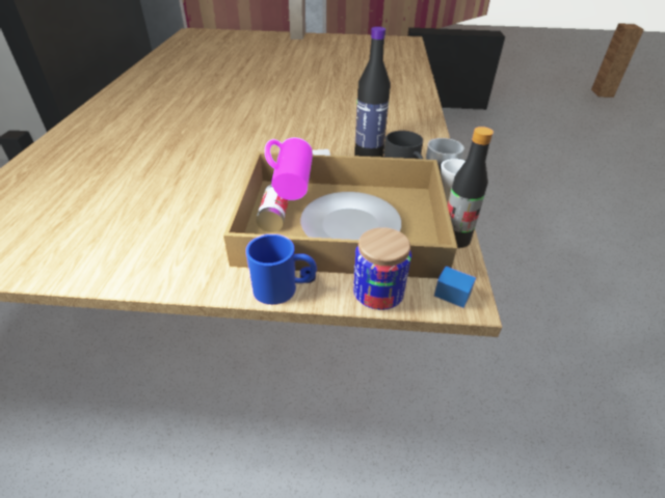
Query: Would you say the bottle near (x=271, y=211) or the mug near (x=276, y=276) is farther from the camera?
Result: The bottle.
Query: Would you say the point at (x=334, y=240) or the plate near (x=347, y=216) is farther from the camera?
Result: The plate near (x=347, y=216).
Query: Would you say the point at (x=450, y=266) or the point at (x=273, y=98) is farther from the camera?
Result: The point at (x=273, y=98).
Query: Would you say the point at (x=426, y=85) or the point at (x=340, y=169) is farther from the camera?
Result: The point at (x=426, y=85).
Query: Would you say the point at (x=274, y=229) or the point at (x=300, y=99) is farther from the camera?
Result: The point at (x=300, y=99).
